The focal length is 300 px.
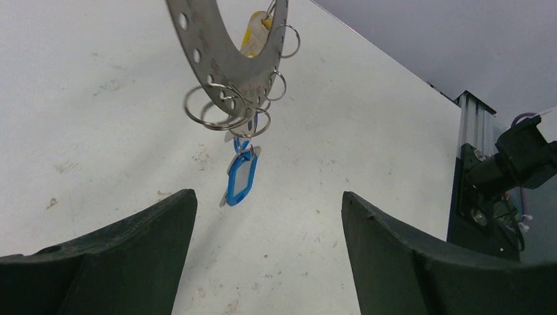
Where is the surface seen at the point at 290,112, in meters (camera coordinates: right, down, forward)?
(0.019, -0.069, 0.460)

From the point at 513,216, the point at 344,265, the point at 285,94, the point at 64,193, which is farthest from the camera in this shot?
the point at 513,216

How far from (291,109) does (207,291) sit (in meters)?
0.29

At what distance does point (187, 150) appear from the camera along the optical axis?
1.163 ft

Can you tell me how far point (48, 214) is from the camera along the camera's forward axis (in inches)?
10.40

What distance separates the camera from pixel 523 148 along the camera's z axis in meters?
0.43

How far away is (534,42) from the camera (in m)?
0.61

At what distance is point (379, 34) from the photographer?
743mm

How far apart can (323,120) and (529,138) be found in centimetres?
30.1

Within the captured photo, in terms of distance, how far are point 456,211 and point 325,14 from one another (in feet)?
1.65

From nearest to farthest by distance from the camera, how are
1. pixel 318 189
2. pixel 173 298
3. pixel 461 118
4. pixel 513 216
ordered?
pixel 173 298 < pixel 318 189 < pixel 513 216 < pixel 461 118

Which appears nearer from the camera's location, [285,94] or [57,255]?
[57,255]

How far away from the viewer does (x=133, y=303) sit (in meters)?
0.09

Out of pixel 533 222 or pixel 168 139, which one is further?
pixel 533 222

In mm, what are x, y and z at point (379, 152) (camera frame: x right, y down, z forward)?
(165, -8, 488)

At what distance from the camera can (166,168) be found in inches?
13.07

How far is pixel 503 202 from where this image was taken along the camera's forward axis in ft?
1.75

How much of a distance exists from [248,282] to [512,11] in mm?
720

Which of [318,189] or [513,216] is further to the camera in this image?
[513,216]

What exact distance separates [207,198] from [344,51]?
454mm

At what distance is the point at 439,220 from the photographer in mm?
455

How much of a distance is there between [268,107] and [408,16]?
475mm

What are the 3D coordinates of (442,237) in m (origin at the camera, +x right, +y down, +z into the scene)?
(0.245, 0.119, 0.436)
